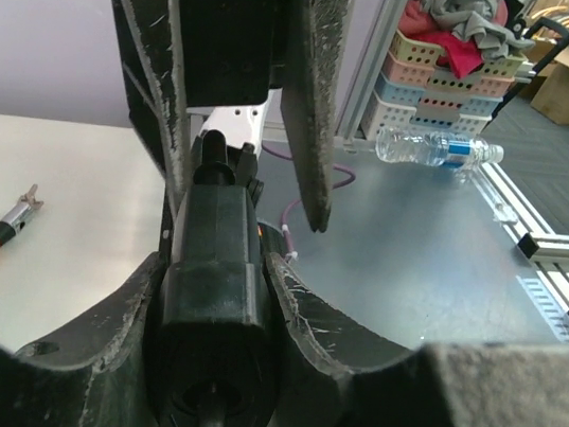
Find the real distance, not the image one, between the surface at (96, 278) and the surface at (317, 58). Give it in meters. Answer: ~0.425 m
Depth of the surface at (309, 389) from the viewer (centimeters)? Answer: 7.5 cm from the camera.
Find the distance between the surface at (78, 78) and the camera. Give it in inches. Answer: The surface at (78, 78) sits about 27.7 in away.
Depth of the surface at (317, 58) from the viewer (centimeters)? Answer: Maybe 14.4 cm.
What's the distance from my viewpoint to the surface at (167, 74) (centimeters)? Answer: Depth: 13.4 cm.
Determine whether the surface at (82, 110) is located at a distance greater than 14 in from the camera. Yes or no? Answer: yes
